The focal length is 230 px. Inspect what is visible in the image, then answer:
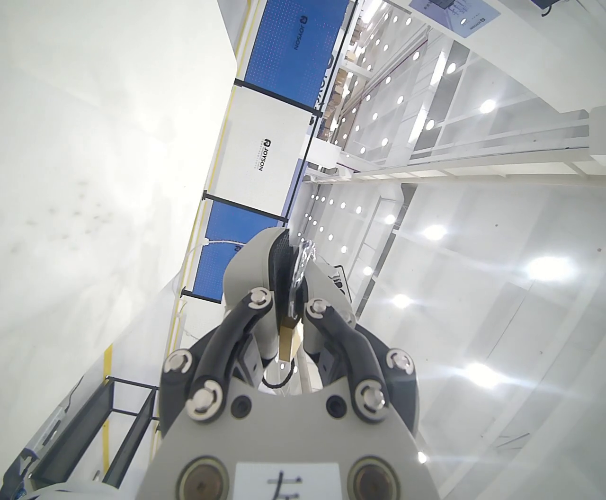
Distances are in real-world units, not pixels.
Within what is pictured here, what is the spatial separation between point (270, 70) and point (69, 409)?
3.795 metres

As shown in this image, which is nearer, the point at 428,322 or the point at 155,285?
the point at 155,285

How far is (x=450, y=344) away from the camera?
574.3 centimetres

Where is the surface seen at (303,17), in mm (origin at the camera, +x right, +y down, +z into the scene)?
(110, -2805, 2546)

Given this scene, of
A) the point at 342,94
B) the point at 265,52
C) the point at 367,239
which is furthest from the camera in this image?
the point at 342,94

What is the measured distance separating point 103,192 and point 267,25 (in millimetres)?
3507

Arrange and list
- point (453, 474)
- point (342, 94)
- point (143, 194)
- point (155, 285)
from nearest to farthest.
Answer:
point (143, 194)
point (155, 285)
point (453, 474)
point (342, 94)

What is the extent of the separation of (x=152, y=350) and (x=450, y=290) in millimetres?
6791

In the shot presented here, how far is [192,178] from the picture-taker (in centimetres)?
51.6

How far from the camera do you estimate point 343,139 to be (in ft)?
32.435

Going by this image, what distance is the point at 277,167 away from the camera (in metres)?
3.127

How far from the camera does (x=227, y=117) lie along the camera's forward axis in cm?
291.3

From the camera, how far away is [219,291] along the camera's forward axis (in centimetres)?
379.9

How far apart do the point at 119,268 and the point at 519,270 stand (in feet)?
22.586

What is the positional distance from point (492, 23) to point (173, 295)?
516.4cm

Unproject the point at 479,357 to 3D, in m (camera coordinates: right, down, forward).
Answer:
(4.441, 2.558, 5.158)

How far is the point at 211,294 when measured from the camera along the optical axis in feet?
12.464

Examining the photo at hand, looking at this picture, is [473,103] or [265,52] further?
[473,103]

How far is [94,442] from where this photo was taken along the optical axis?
1.920 m

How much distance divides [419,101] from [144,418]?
9.472 m

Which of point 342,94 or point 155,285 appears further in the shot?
point 342,94

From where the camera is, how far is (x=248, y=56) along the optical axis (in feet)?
8.736

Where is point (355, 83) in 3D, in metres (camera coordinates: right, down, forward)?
(2.561, -6.982, 9.159)
